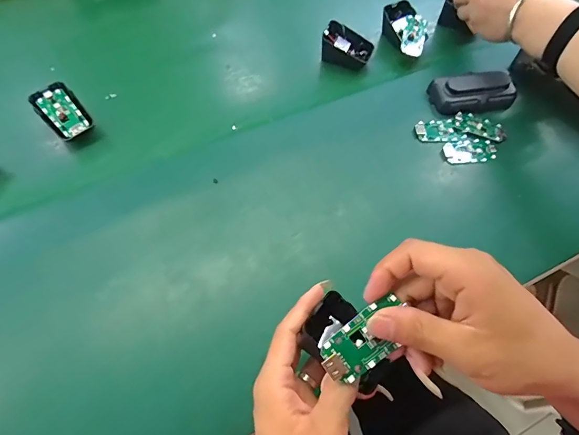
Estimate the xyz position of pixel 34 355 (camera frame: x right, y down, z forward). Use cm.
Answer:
(-23.0, 12.5, 35.9)

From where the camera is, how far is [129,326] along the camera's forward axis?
0.376m

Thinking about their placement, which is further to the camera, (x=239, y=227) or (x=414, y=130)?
(x=414, y=130)

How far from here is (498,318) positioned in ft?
0.674

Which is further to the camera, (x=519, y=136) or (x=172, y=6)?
(x=172, y=6)

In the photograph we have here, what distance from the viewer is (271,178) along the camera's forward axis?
1.417 feet

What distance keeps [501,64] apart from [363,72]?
7.65 inches

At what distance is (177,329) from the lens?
0.375m

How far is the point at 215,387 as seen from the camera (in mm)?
357

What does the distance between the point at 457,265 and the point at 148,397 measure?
0.971ft

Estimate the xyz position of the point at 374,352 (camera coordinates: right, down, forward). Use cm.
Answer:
(5.3, 8.4, 23.7)

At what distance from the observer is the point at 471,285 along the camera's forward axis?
0.687 feet

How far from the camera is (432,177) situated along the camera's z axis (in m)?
0.444

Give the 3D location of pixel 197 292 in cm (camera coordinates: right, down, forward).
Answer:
(-9.0, 7.4, 38.5)

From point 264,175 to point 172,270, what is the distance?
141mm

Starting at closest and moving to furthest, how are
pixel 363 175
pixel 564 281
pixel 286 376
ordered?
pixel 286 376
pixel 363 175
pixel 564 281

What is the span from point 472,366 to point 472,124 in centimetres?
35.2

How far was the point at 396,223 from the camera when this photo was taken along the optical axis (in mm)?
419

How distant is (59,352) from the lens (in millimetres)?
362

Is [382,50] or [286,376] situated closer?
[286,376]

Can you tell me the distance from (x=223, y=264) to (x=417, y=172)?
24.4 centimetres

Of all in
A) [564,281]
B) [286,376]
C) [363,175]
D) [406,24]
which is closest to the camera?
[286,376]
